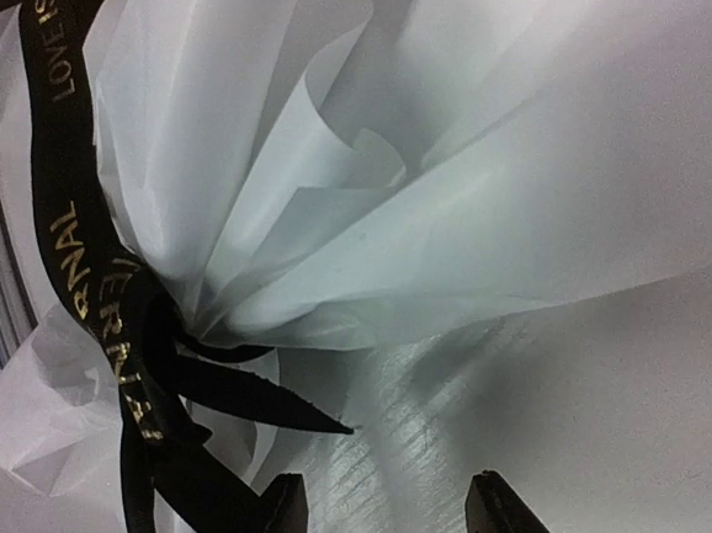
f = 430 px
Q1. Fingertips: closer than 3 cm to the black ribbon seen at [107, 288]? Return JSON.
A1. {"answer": false}

